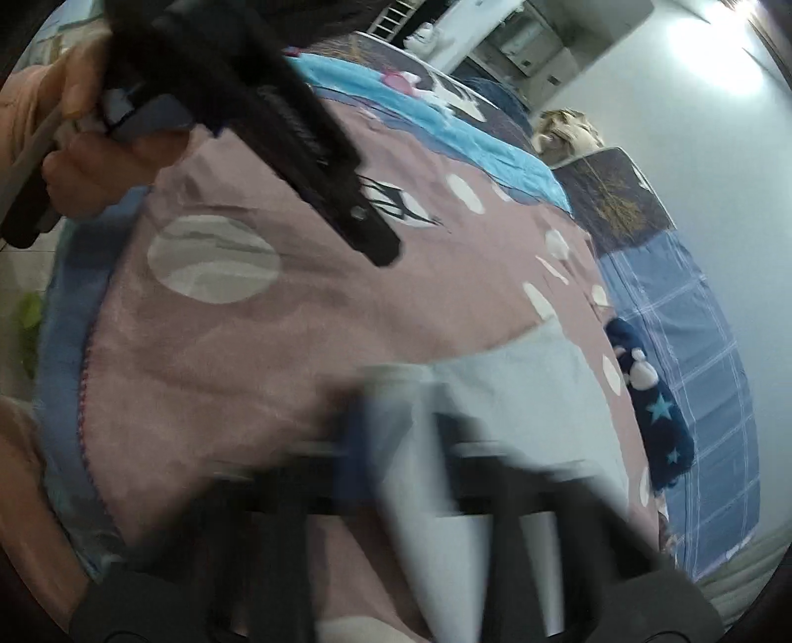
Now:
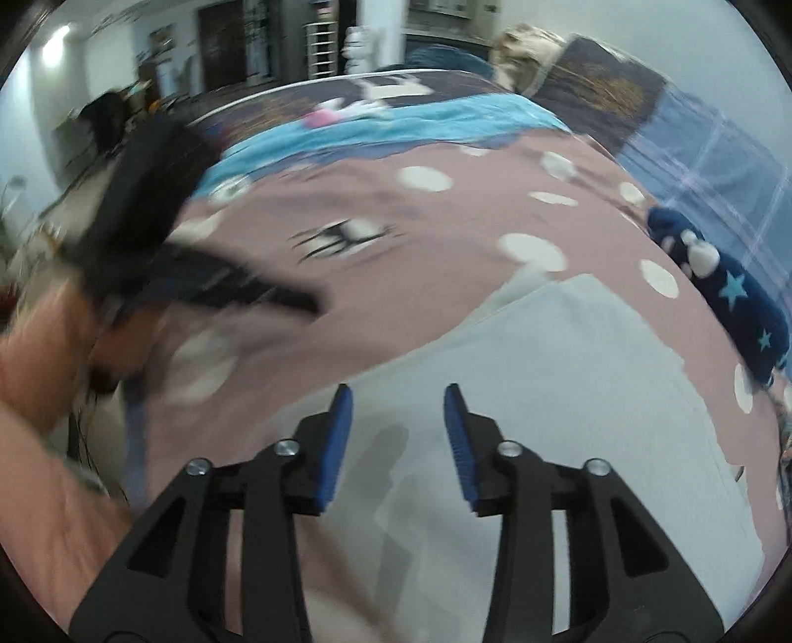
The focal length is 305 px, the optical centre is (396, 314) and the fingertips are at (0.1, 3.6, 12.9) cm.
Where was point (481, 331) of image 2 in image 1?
[531, 355]
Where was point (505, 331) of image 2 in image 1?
[544, 363]
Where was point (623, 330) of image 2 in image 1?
[594, 401]
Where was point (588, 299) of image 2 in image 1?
[582, 366]
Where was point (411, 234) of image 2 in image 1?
[454, 236]
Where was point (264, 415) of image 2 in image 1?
[303, 362]
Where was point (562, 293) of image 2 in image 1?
[572, 351]
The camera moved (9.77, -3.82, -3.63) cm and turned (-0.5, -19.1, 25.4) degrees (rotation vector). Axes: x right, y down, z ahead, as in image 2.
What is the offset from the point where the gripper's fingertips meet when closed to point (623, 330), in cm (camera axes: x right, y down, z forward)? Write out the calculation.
Same point in image 1: (594, 401)
Lens distortion: too large to triangulate
Estimated depth ≈ 21.3 cm
Right of the camera ≈ 19.9 cm
Down from the camera ≈ 1.5 cm
Offset = (right, down, depth) - fingertips = (19.9, 1.5, 21.3) - (0.1, 3.6, 12.9) = (19.8, -2.1, 8.4) cm
Between the fingers? no
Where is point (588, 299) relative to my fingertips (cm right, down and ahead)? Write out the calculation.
Same point in image 1: (582, 366)
Lens distortion: too large to triangulate
Estimated depth ≈ 22.2 cm
Right of the camera ≈ 16.3 cm
Down from the camera ≈ -1.2 cm
Offset = (right, down, depth) - fingertips = (16.3, -1.2, 22.2) - (0.1, 3.6, 12.9) = (16.2, -4.8, 9.3) cm
Between the fingers? no
